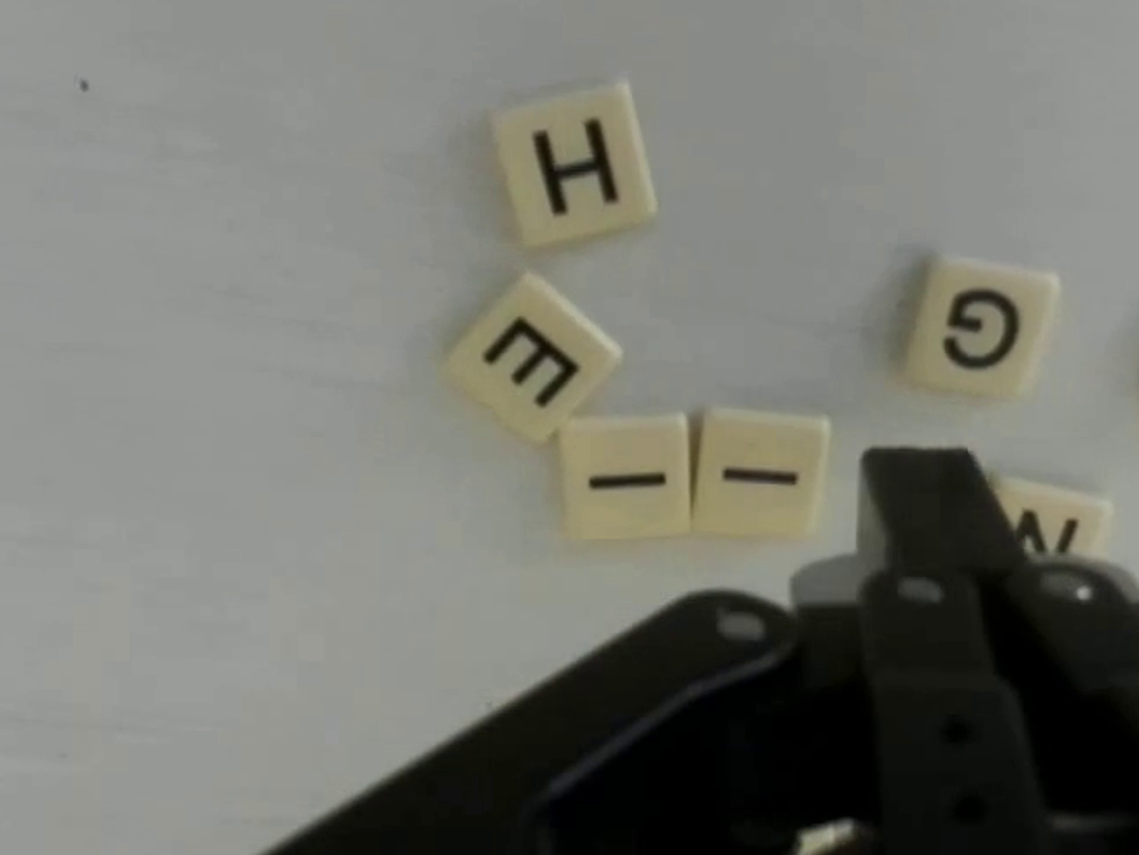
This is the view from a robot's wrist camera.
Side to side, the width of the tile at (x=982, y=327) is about two centimetres.
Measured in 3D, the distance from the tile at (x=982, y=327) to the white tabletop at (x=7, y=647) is fifteen centimetres.
